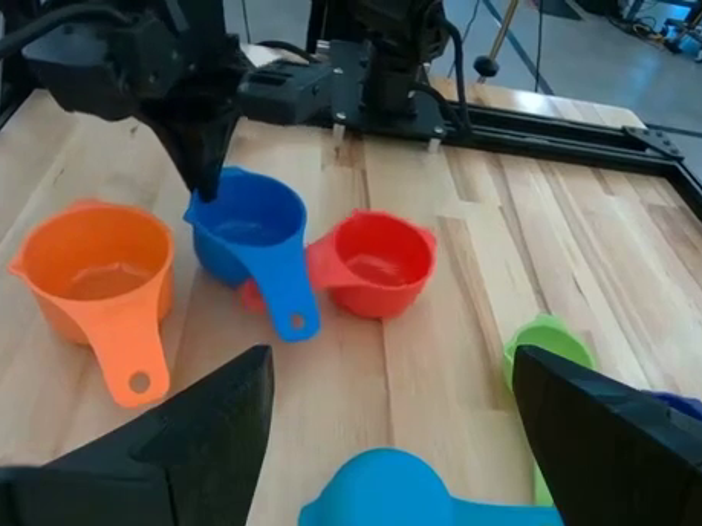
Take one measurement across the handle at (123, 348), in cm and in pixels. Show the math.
Physical span ~ 5.4 cm
Edge pixels: (115, 310), (137, 406)
Apparent span = sqrt((137 - 115)**2 + (406 - 310)**2) = 98 px
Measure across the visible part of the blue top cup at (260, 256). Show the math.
Physical span ~ 7.6 cm
Edge pixels: (234, 286), (305, 206)
Apparent span = sqrt((305 - 234)**2 + (286 - 206)**2) = 107 px
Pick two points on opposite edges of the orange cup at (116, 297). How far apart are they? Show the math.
Physical span ~ 8.1 cm
Edge pixels: (68, 338), (172, 250)
Apparent span = sqrt((172 - 68)**2 + (338 - 250)**2) = 136 px
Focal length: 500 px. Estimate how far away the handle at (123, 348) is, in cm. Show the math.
Distance from the camera = focal length * physical span / apparent span = 500 * 5.4 / 98 = 27.6 cm
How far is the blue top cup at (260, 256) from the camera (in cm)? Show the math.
Distance from the camera = focal length * physical span / apparent span = 500 * 7.6 / 107 = 35.5 cm
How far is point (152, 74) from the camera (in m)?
0.242
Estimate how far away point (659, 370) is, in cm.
39.0
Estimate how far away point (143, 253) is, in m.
0.346
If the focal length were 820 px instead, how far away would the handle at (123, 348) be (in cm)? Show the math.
Distance from the camera = focal length * physical span / apparent span = 820 * 5.4 / 98 = 45.2 cm
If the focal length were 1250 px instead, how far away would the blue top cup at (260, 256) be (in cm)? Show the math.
Distance from the camera = focal length * physical span / apparent span = 1250 * 7.6 / 107 = 88.8 cm
